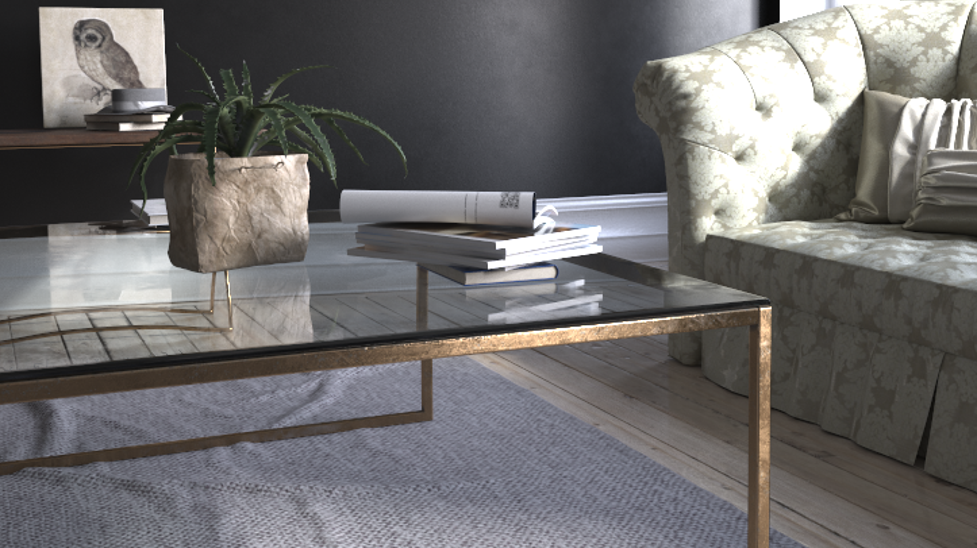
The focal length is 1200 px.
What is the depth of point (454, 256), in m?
2.02
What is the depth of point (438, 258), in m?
2.04
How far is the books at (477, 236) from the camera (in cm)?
199.2
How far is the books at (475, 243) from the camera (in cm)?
200.2
